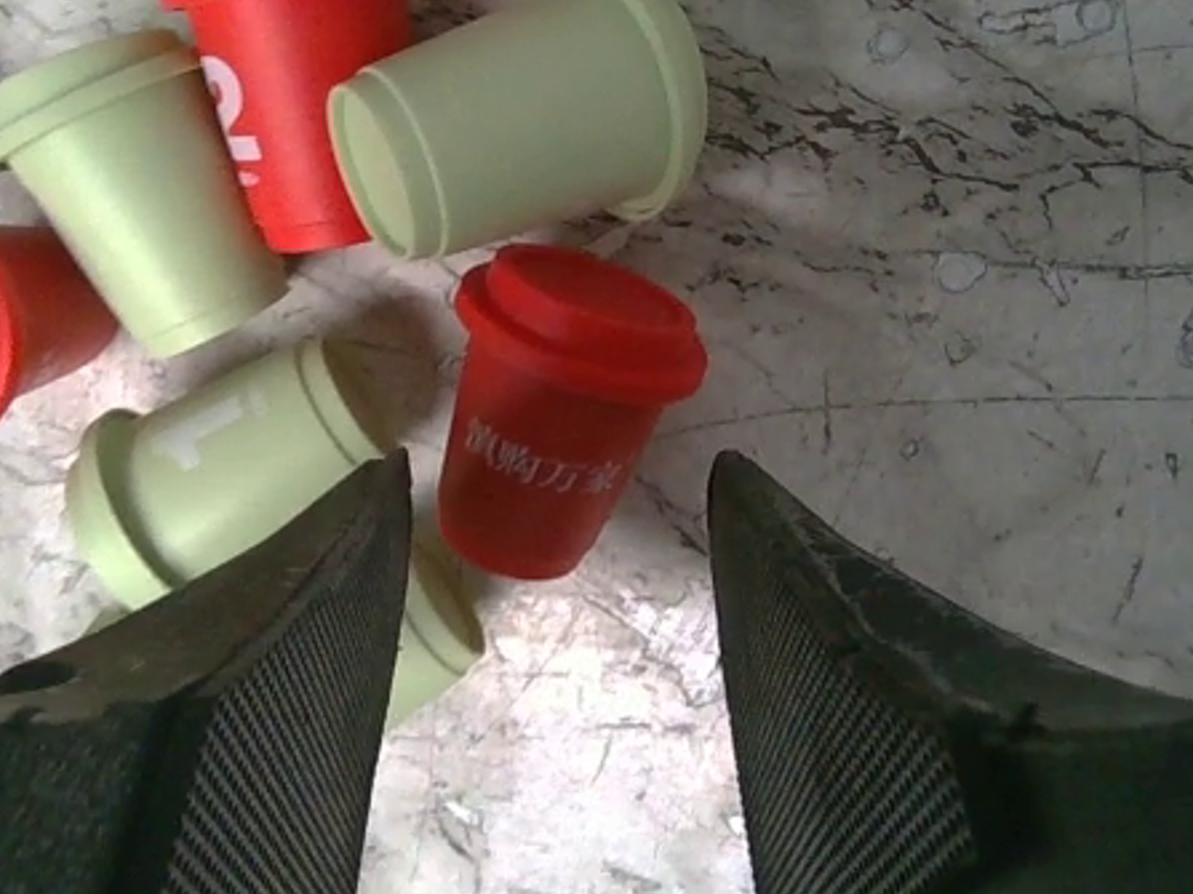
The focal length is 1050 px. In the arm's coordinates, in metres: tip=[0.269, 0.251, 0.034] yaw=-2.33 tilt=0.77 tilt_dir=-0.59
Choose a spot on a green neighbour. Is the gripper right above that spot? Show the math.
Green neighbour: pixel (225, 476)
Spot straight below the gripper: (534, 487)
Gap right in the picture ≈ -0.044 m
Gap up in the picture ≈ 0.001 m
Picture right, in the arm's axes = (cos(yaw), sin(yaw)) = (cos(-2.33), sin(-2.33)) = (-0.688, -0.725)
Picture up, in the arm's axes = (-sin(yaw), cos(yaw)) = (0.725, -0.688)
Move = gap right × picture right + gap up × picture up = -0.044 × (-0.688, -0.725) + 0.001 × (0.725, -0.688) = (0.031, 0.031) m
Target = tip + move = (0.269, 0.251) + (0.031, 0.031) = (0.300, 0.282) m
Distance to move = √(0.031² + 0.031²) = 0.044 m
Lined up (within 0.02 m)? 0.044 ≥ 0.02, so no
